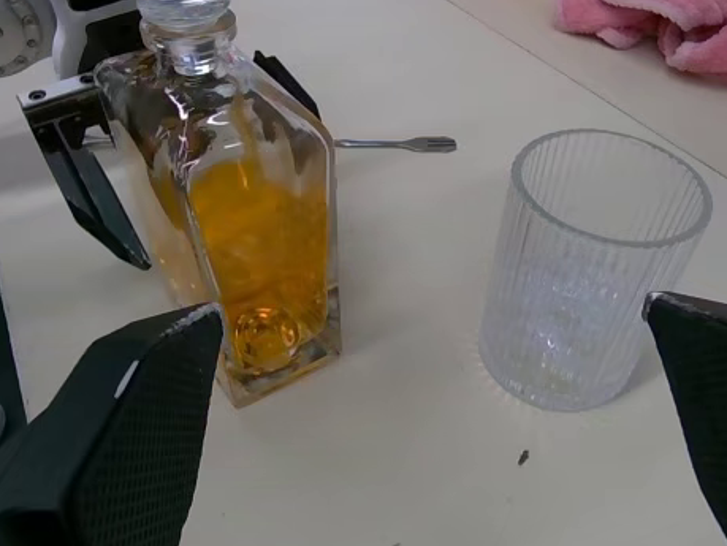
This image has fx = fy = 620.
Q1. distance from camera to the spot at <29, 383> (centimetres)? A rough figure will do.
A1. Roughly 26 centimetres.

Q2. Tell me which of the spot at <702, 48> and the spot at <110, 206> sits nearer to the lens.
A2. The spot at <110, 206>.

Q3. I want to know how far the spot at <279, 386> is from the camera. Report lengths in centimetres. A rough figure will do.
A3. Roughly 26 centimetres.

Q4. Which of the two, the spot at <315, 472> or the spot at <392, 269>, is further from the camera?
A4. The spot at <392, 269>.

Q5. Let me check the distance from the spot at <458, 303> to the spot at <702, 48>. Report lengths in centimetres. A rough figure will do.
A5. Roughly 29 centimetres.

Q6. Not the pixel distance, the real one: how far is the spot at <110, 206> from the spot at <279, 386> (centimetres)? A rough figure will do.
A6. Roughly 10 centimetres.

